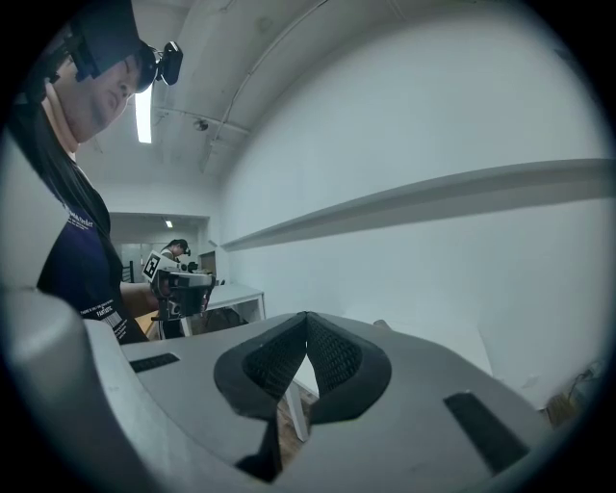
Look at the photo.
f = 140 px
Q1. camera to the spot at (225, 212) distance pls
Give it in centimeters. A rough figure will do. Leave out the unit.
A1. 257

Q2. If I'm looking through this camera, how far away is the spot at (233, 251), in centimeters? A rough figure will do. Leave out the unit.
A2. 274

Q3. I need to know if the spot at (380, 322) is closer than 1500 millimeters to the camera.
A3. yes

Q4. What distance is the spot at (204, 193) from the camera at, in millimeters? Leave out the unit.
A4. 2815

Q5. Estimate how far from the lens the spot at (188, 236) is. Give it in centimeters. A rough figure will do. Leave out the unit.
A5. 643

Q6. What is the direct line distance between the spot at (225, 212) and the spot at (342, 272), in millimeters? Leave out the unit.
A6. 2519

